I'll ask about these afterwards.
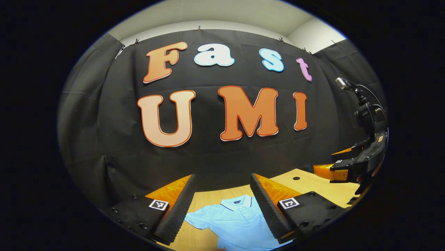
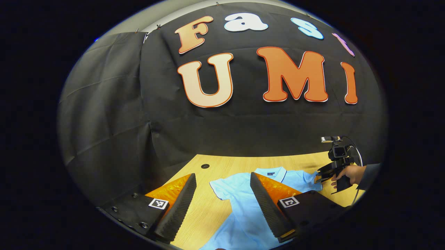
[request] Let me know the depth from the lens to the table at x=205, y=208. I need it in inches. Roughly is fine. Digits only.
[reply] 13
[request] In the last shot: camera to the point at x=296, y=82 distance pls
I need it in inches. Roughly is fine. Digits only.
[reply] 15
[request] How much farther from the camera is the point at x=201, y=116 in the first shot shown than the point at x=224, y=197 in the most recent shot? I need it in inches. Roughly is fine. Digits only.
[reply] 6
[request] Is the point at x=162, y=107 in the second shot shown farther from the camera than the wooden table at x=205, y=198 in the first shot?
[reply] yes
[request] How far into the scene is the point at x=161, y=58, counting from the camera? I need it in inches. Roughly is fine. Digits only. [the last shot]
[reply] 20
